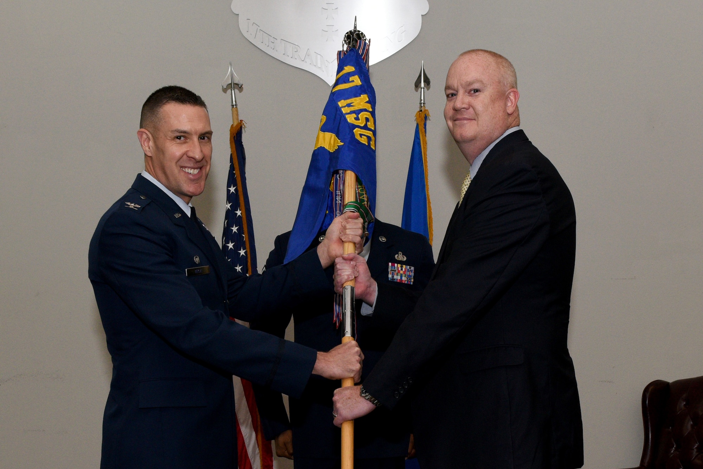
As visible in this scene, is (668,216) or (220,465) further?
(668,216)

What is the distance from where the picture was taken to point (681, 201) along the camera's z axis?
12.9 feet

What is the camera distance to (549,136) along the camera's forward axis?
155 inches

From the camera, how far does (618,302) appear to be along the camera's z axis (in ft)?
12.7

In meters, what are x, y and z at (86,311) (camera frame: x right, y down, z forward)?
(-1.55, 0.45, 3.61)

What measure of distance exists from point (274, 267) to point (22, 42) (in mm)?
2321

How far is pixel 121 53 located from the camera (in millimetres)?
3703

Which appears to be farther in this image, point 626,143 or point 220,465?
point 626,143

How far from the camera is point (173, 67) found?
3.73 m

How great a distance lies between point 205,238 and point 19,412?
7.03 feet

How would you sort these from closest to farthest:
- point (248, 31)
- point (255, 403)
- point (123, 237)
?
point (123, 237)
point (255, 403)
point (248, 31)

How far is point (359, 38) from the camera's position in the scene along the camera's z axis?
2.78 meters

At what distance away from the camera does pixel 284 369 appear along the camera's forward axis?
1.94 m

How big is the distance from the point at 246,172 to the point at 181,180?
1702 mm

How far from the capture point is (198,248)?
6.84 feet

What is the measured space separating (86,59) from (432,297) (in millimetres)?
2839

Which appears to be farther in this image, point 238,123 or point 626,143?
point 626,143

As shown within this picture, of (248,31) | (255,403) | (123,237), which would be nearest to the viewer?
(123,237)

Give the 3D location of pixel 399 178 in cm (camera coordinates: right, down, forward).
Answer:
(31, -36, 391)

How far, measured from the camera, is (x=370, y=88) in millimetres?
2709

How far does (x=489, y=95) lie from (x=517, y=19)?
202cm

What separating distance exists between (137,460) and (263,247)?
2.08m

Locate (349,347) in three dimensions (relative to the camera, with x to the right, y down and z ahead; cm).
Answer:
(-1, 39, 212)
